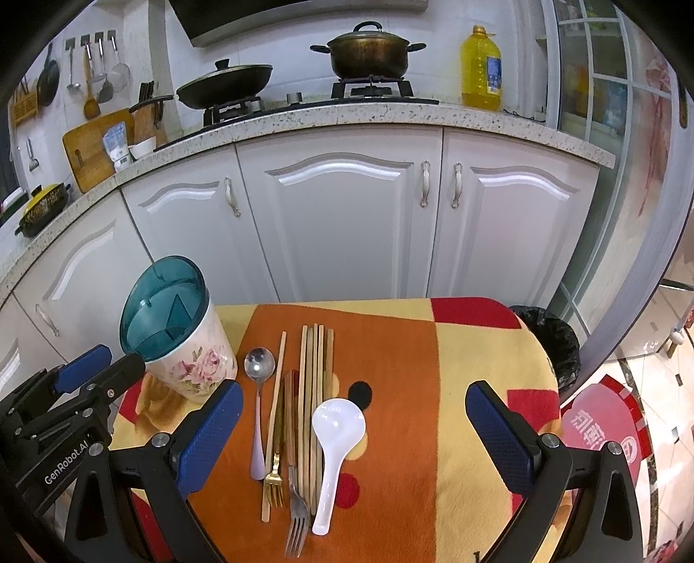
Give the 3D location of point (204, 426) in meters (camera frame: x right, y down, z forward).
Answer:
(-0.050, 0.041, 0.075)

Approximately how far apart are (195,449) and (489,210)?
65.4cm

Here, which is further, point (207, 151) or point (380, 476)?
point (207, 151)

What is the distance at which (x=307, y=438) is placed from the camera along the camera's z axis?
0.807 ft

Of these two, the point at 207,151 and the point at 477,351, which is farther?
the point at 207,151

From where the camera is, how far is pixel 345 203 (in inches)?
22.28

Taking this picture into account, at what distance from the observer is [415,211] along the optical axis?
1.848 ft

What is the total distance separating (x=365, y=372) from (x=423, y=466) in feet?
0.417

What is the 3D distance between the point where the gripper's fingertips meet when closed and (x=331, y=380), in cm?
17.7

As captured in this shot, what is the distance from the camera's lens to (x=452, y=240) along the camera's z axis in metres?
0.605

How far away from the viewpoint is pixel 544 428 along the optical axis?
0.218 metres

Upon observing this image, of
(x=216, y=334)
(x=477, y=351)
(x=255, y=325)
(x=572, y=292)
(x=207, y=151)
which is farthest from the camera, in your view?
(x=572, y=292)

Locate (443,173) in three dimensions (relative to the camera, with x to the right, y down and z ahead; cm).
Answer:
(19.7, -28.3, 48.9)

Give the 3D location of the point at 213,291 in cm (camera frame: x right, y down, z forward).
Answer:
(-46.0, -5.5, 81.5)

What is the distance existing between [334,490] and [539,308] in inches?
30.45

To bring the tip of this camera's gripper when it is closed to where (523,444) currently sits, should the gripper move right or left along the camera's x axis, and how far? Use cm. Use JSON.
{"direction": "right", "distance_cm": 5.2}

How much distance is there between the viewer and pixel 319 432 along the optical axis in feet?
0.775

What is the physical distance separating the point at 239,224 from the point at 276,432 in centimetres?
54.8

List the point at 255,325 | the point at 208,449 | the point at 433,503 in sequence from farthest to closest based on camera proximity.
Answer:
the point at 255,325 > the point at 433,503 > the point at 208,449

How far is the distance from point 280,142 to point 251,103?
0.178 metres

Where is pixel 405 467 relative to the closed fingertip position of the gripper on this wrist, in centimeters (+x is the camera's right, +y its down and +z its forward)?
(5.3, 11.9, 9.1)

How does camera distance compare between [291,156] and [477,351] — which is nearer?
[477,351]

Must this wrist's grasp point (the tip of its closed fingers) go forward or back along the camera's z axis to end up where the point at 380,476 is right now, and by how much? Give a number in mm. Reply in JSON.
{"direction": "forward", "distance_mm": 88}

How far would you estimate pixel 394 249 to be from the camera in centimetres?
64.4

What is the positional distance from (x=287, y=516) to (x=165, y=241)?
2.662ft

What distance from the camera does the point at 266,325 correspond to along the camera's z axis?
0.367 m

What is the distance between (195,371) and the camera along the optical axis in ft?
0.769
